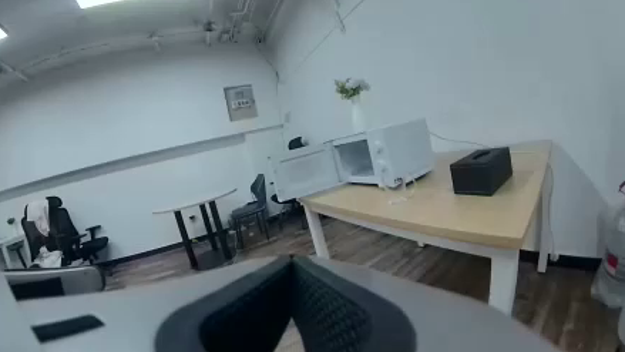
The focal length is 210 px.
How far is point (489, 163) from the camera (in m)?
0.467
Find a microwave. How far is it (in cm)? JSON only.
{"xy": [395, 154], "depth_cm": 79.4}
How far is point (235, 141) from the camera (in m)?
3.312
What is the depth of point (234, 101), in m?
3.339
